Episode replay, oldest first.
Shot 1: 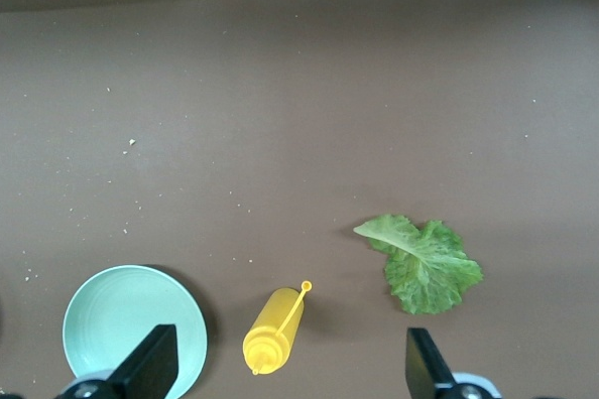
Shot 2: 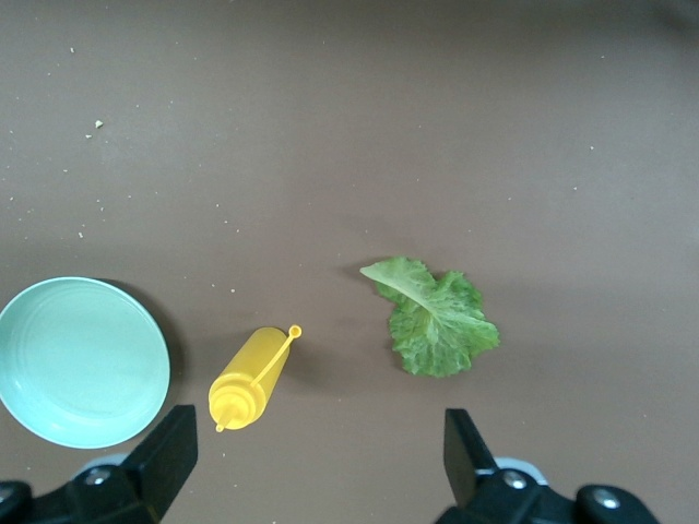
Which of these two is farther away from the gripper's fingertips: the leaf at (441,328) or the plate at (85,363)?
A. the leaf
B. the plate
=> B.
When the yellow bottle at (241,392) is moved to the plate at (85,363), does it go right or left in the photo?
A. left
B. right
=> A.
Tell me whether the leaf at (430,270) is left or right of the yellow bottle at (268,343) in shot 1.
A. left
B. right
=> B.
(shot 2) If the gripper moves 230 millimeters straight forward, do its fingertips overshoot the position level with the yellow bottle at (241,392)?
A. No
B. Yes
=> B.
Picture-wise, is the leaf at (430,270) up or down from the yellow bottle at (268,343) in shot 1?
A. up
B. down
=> A.
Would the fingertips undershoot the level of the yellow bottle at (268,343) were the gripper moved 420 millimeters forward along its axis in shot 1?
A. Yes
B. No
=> B.
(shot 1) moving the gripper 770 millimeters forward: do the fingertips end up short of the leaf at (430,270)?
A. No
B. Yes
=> A.
